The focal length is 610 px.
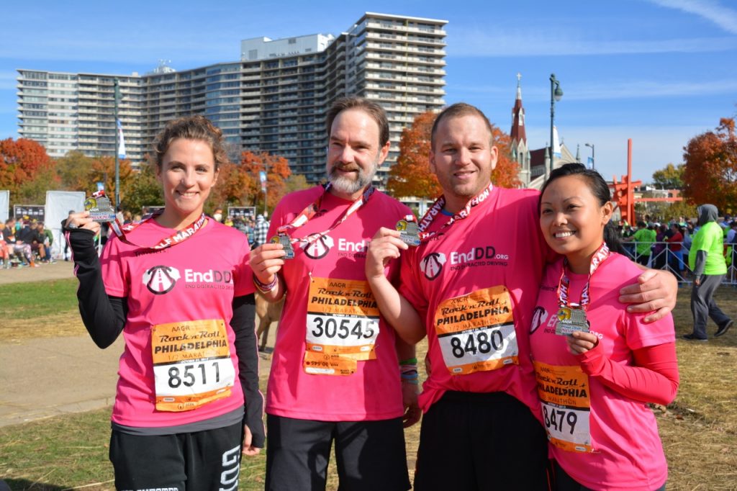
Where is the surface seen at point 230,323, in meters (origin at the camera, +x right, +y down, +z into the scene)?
(-0.65, 0.37, 2.89)

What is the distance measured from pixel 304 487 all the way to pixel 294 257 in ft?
3.53

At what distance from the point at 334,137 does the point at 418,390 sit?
1.37 metres

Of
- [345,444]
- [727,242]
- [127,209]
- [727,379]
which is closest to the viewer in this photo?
[345,444]

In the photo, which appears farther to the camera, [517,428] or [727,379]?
[727,379]

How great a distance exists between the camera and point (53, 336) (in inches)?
389

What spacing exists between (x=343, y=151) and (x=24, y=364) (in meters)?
6.84

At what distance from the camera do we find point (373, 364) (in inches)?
115

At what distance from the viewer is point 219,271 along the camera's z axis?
2.78m

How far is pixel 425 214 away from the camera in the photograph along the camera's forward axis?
3131 millimetres

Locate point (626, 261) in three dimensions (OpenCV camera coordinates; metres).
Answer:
(1.08, 0.07, 2.58)

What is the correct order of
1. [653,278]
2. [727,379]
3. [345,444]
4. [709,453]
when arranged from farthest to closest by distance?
[727,379] > [709,453] > [345,444] > [653,278]

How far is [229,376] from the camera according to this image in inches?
108

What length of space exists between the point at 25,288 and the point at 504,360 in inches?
678

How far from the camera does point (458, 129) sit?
2.88 m

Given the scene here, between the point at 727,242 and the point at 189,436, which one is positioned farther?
the point at 727,242

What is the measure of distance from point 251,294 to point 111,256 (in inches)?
25.6

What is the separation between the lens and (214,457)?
2.68 meters

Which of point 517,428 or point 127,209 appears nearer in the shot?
point 517,428

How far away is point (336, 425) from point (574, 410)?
108 centimetres

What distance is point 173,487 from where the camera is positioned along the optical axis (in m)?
2.59

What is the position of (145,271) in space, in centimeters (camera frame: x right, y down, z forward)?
(-97, 11, 268)

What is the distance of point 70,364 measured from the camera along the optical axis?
7.97 metres
